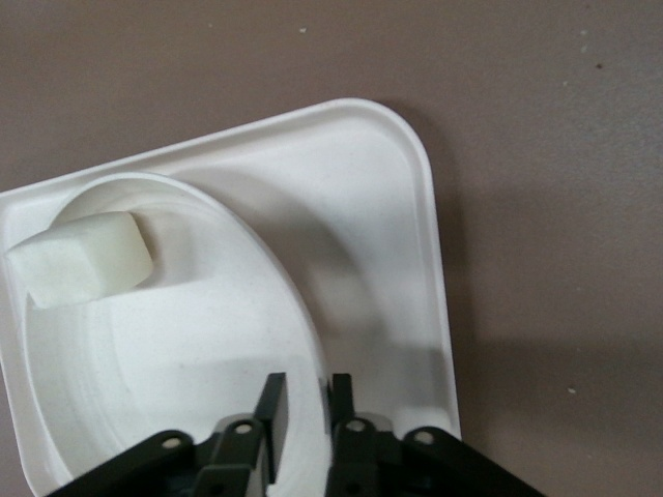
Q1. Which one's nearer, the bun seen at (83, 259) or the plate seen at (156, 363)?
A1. The bun.

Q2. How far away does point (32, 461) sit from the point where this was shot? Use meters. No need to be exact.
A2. 0.29 m.

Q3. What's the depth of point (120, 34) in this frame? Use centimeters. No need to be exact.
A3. 21 cm.

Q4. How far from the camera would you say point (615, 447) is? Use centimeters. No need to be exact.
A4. 14 cm.

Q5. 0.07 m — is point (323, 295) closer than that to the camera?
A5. No.

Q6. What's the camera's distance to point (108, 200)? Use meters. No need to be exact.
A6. 0.20 m.

